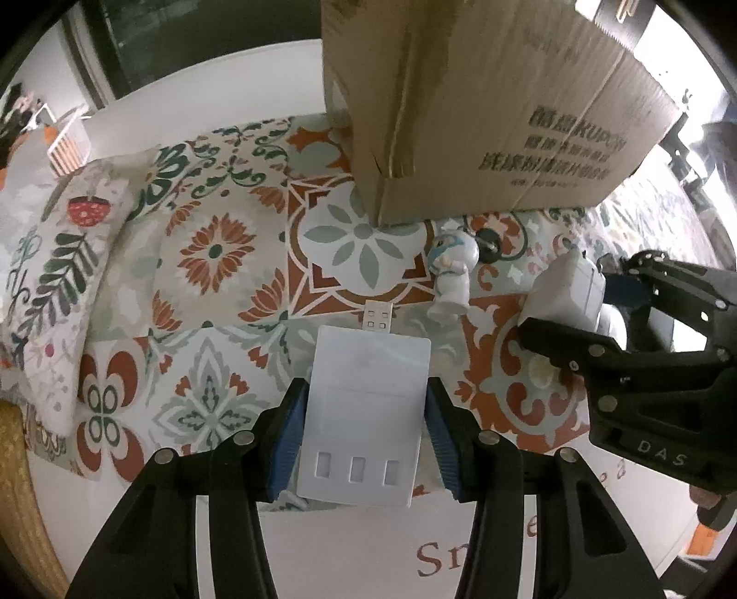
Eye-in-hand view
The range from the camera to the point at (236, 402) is 129 millimeters.
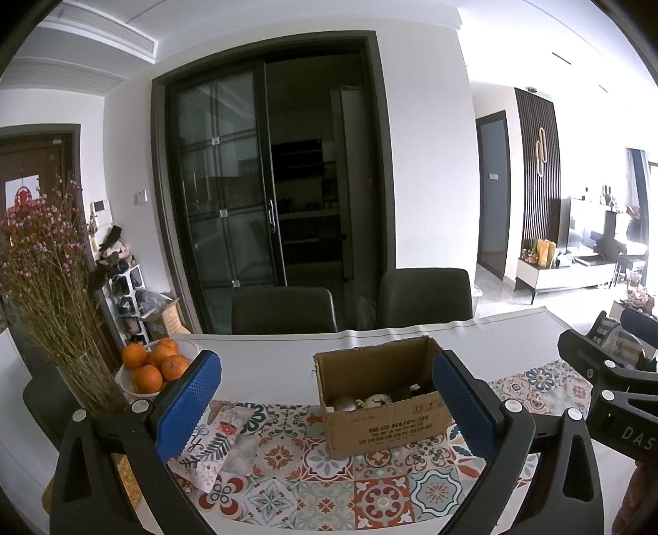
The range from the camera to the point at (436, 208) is 1463 millimeters.
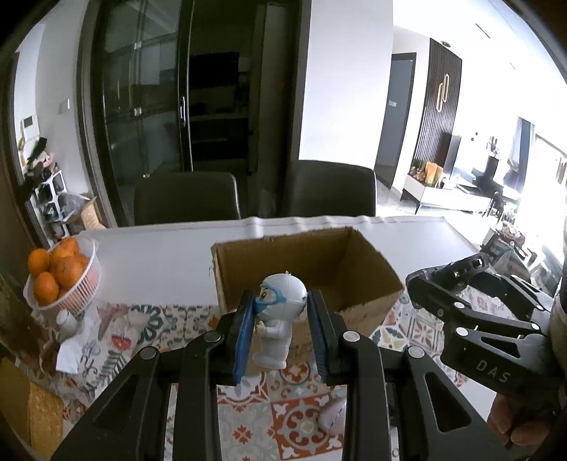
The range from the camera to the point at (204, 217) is 644 millimeters.
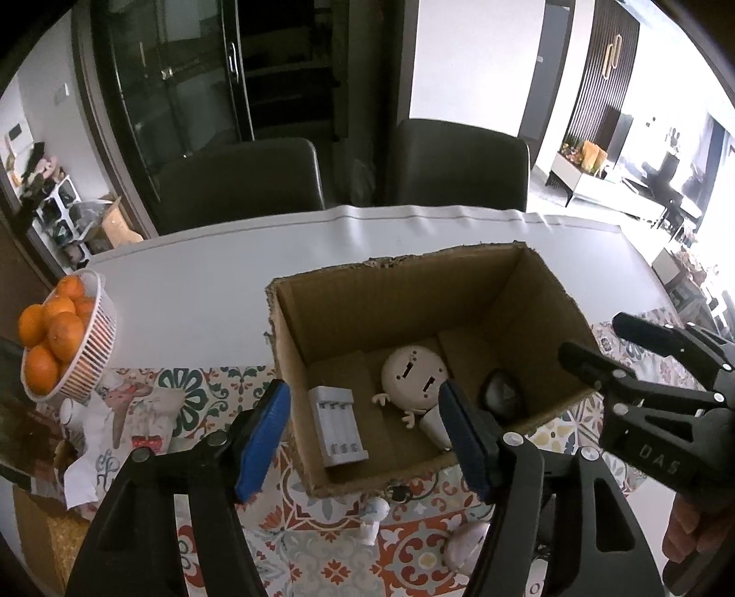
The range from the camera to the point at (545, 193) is 2055 millimeters.
